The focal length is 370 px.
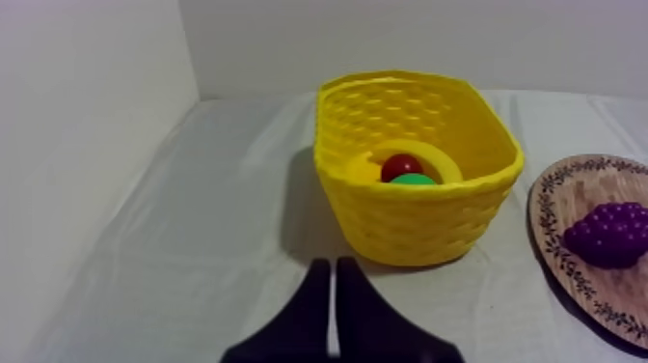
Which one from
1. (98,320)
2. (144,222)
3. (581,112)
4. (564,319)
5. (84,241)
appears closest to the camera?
(564,319)

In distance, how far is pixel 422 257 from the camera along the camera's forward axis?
31.5 cm

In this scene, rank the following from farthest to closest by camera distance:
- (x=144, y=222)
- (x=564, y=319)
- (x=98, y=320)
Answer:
1. (x=144, y=222)
2. (x=98, y=320)
3. (x=564, y=319)

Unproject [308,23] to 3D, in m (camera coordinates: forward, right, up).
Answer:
(0.623, -0.028, 0.288)

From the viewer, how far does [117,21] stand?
17.40 inches

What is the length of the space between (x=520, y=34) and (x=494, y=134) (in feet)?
1.233

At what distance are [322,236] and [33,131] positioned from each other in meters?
0.340

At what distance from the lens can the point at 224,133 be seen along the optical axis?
0.607 meters

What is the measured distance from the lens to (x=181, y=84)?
0.654 meters

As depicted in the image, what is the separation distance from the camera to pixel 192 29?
64.6 cm

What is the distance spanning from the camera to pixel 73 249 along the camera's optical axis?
372 mm

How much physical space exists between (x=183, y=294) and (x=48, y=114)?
0.256 metres

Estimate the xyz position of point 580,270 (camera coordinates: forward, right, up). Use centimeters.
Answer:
(28.9, 24.8, -8.3)

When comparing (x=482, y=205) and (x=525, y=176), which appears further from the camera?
(x=525, y=176)

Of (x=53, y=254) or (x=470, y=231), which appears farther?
(x=53, y=254)

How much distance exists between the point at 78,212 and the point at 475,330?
1.481 feet

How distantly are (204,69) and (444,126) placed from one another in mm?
490

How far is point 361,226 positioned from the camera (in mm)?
300

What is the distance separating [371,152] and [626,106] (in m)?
0.547

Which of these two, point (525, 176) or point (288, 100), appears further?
point (288, 100)

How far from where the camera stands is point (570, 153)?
44.4 centimetres

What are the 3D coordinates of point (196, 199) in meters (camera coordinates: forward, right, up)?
(0.468, -0.166, -0.019)

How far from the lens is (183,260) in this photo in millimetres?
381
